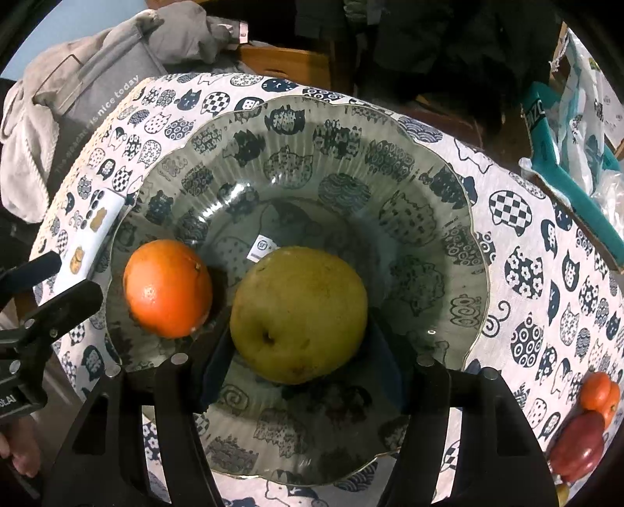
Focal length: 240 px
Input: What's the range from the camera to the spot at <382, 180>? Roughly is fine. Tell me briefly.
Output: Estimated at 168 millimeters.
Input: How far back from the lens is the spot at <466, 233>? Roughly is fine. Tell me briefly.
Output: Maybe 108 millimeters.
Input: does the spot at <210, 298> exceed 60 millimeters in distance from the camera
True or false?
Output: True
Input: Checking: how far is the spot at <280, 271> from my camera right now? Roughly is fine. Tell me briefly.
Output: 97 millimeters, roughly.
